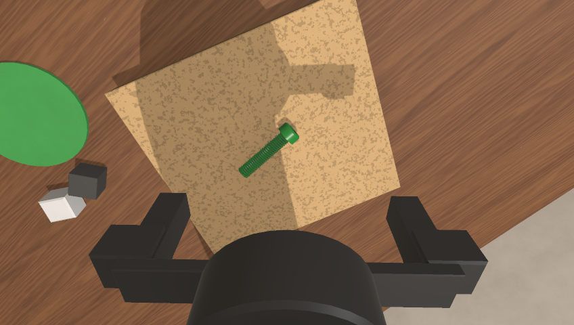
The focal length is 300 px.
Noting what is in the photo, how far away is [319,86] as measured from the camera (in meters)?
0.26

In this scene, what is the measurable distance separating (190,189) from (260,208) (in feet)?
0.23

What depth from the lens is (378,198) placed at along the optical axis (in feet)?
1.16

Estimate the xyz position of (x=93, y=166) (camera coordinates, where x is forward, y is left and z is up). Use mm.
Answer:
(286, 185, -4)

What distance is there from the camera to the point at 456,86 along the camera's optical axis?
30.7 cm

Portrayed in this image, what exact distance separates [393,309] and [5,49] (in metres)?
0.72

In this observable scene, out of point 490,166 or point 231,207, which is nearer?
point 231,207

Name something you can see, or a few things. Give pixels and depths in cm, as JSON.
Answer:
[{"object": "box", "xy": [247, 110], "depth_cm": 25.5}, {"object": "cube", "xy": [87, 181], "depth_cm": 27.1}, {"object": "block", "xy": [61, 205], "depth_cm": 27.7}, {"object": "coaster", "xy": [39, 116], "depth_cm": 26.0}, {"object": "bolt", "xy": [269, 149], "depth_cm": 25.9}]

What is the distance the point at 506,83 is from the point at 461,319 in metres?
0.44

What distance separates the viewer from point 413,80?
0.30 metres

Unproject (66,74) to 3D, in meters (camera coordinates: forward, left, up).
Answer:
(0.252, 0.186, 0.075)

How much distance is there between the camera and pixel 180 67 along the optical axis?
23.3 cm

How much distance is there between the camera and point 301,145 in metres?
0.28

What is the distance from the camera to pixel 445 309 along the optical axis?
0.57 metres

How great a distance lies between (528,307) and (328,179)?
0.46 meters

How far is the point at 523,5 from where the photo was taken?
28.1 centimetres

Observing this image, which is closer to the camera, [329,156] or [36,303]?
[329,156]

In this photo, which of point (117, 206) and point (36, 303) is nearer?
point (117, 206)
